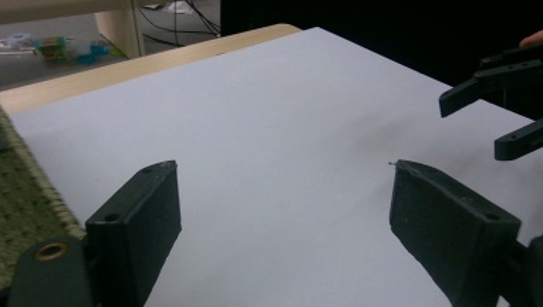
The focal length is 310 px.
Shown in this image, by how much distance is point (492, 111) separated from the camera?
500mm

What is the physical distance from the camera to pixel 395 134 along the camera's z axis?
0.422m

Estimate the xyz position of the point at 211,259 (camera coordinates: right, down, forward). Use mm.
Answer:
(-50, 88, 253)

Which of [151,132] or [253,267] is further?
[151,132]

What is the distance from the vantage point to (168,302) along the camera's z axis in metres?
0.223

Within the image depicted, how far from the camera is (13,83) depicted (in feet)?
4.780

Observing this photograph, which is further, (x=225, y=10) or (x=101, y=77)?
(x=225, y=10)

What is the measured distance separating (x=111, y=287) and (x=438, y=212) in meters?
0.081

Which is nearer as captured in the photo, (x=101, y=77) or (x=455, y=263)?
(x=455, y=263)

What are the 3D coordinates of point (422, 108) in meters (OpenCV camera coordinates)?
(0.232, -0.069, 0.481)

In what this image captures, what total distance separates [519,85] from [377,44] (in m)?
0.918

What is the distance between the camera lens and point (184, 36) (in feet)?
6.469

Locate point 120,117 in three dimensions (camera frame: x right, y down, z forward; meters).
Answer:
(-0.188, -0.045, 0.374)

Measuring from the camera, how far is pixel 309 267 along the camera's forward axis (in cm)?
26.1

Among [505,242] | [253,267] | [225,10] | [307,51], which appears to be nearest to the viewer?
[505,242]

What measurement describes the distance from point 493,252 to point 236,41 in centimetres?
62.1

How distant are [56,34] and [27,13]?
0.581m

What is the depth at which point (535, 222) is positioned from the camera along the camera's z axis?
338mm

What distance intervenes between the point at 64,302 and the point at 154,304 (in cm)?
20.1

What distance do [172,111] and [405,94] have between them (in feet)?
1.198

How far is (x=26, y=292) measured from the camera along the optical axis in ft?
0.161

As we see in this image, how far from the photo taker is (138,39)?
1.601 meters

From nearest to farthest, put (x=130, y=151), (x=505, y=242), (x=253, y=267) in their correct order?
1. (x=505, y=242)
2. (x=253, y=267)
3. (x=130, y=151)
